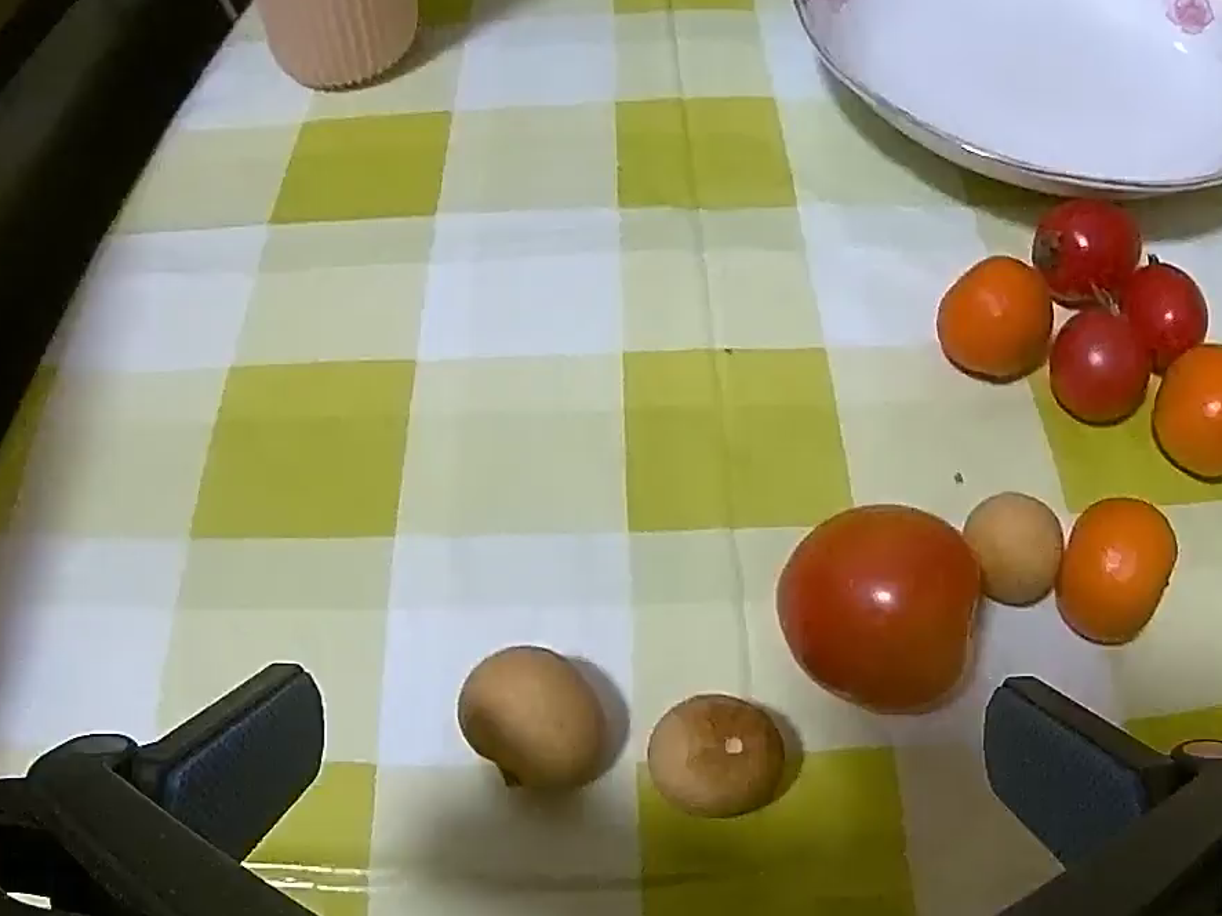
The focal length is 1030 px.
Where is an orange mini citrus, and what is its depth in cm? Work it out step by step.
Position in the image: (996, 315)
Edges: (995, 257), (995, 380)
Size in the image = 380 − 257 = 123 px
Actual size ≈ 3.2 cm
Depth = focal length × actual size / size in the image = 1030 × 3.2 / 123 = 26.8 cm
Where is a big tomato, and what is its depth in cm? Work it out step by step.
Position in the image: (882, 588)
Edges: (777, 586), (973, 625)
Size in the image = √((973 − 777)² + (625 − 586)²) = 200 px
Actual size ≈ 4.0 cm
Depth = focal length × actual size / size in the image = 1030 × 4.0 / 200 = 20.6 cm
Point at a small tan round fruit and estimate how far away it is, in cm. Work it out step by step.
Position in the image: (713, 751)
Edges: (648, 755), (785, 755)
Size in the image = 785 − 648 = 137 px
Actual size ≈ 2.6 cm
Depth = focal length × actual size / size in the image = 1030 × 2.6 / 137 = 19.5 cm
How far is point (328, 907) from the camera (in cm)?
18.8
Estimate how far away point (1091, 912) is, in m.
0.067
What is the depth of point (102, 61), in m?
0.323
